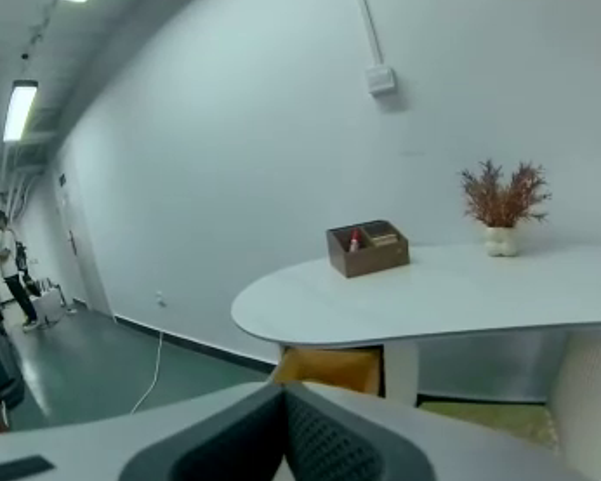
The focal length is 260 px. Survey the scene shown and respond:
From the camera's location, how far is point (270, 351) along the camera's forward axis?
1.384 meters

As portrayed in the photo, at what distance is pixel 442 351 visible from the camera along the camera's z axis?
0.898 m

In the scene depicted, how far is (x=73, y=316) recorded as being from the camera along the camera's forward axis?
2903 mm

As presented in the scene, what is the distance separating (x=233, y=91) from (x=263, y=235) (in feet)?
2.292

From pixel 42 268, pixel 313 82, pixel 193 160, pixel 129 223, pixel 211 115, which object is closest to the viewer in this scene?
pixel 313 82

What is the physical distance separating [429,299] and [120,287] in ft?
8.853

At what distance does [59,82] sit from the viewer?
6.076 feet

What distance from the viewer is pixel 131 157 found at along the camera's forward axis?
1.640 m

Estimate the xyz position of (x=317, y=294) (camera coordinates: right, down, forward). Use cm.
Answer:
(4.2, 13.2, 63.4)

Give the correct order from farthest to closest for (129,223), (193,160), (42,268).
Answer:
(42,268) > (129,223) > (193,160)

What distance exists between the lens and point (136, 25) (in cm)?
136.1

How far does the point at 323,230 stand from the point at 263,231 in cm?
30.8

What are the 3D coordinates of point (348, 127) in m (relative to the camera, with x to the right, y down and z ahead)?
(0.178, -0.415, 0.920)

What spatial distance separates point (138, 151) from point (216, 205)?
858mm

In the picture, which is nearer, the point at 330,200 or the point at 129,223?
the point at 330,200

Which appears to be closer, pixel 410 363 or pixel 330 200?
pixel 410 363

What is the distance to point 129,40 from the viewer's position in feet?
4.680

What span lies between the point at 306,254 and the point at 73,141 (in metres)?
2.979

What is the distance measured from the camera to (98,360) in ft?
5.764

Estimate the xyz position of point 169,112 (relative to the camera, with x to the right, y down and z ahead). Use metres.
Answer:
(-0.761, -0.768, 1.349)

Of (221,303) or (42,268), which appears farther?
(42,268)

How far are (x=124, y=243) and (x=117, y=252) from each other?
240mm

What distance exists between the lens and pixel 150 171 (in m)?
1.552
